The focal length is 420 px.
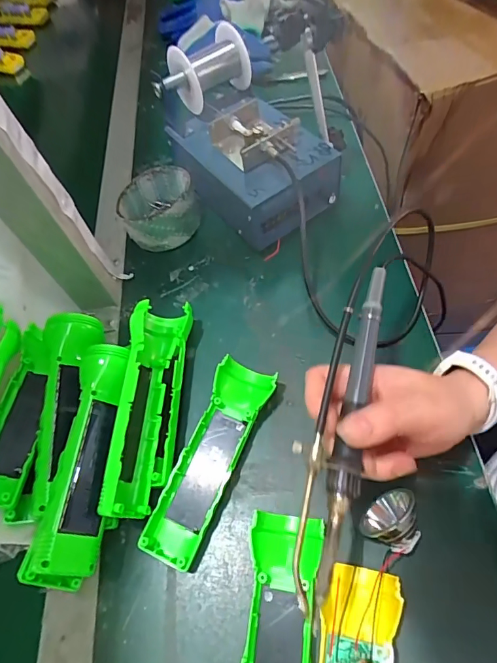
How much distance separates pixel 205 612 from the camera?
0.297 m

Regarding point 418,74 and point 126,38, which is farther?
point 126,38

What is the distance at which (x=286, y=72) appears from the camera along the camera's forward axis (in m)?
0.599

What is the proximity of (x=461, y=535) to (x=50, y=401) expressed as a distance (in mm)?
329

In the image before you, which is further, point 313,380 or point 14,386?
point 14,386

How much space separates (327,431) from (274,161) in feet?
0.905

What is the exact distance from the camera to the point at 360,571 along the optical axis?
0.292 metres

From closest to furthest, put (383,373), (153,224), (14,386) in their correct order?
(383,373) → (14,386) → (153,224)

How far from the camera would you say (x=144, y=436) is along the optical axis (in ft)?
1.121

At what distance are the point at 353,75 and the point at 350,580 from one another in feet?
1.967

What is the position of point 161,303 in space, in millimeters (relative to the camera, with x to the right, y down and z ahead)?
(-92, -29, 445)

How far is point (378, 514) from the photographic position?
30.5cm

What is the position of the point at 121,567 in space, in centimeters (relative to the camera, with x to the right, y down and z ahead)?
(-9.7, 17.9, 31.9)

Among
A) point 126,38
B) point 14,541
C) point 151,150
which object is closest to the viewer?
point 14,541

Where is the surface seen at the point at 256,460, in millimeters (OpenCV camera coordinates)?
(6, 106, 347)

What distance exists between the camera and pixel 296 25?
0.368 meters

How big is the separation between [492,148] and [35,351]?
2.085ft

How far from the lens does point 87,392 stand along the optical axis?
32.7cm

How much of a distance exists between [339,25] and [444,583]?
46.3cm

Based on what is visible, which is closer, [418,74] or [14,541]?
[14,541]

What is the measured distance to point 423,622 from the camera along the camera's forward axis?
28.0 cm

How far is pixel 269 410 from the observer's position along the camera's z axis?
36.4cm
